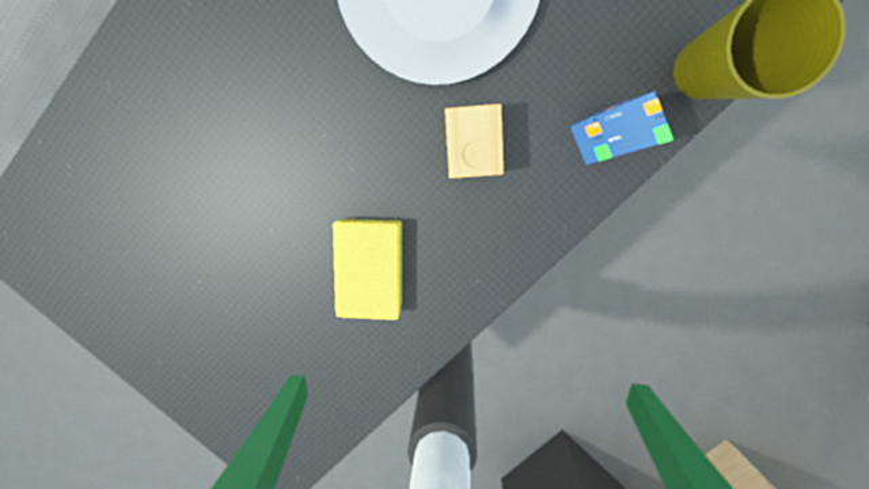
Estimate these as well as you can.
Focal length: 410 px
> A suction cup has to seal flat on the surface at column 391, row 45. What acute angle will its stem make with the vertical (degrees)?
20
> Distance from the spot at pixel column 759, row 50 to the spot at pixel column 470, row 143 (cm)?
28.4
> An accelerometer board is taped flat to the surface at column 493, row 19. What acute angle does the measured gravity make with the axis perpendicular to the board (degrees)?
21
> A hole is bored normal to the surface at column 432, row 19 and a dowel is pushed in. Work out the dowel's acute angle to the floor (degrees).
90
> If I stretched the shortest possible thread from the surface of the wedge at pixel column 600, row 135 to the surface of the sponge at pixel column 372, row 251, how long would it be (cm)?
21.5
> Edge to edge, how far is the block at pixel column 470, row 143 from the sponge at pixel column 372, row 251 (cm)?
7.9
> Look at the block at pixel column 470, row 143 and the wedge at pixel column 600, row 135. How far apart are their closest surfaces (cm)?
7.9
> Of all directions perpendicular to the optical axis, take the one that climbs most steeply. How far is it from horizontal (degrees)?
13
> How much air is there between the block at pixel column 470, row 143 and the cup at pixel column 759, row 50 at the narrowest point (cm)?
17.9
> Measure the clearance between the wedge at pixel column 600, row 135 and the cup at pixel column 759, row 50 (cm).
4.9
